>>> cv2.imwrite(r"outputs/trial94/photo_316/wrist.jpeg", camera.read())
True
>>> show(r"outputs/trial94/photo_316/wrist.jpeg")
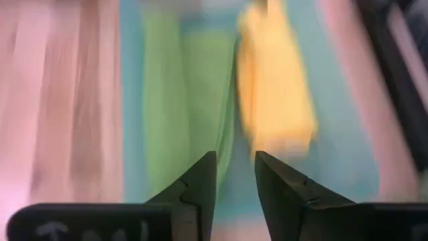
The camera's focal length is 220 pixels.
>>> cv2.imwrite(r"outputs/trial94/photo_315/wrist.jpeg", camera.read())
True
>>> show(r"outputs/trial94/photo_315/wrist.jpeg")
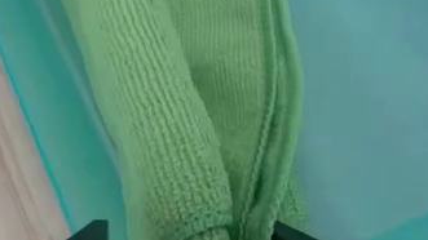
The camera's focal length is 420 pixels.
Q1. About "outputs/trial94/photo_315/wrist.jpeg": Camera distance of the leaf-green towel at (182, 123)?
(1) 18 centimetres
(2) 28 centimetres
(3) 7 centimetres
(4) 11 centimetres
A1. 4

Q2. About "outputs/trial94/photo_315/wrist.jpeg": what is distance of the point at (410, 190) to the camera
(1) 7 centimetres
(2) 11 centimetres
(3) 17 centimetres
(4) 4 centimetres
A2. 3

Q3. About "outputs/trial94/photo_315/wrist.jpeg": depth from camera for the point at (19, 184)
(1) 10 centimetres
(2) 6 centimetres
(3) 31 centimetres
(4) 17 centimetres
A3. 4

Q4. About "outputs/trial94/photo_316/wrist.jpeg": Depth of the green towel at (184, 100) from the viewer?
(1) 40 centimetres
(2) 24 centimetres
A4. 2

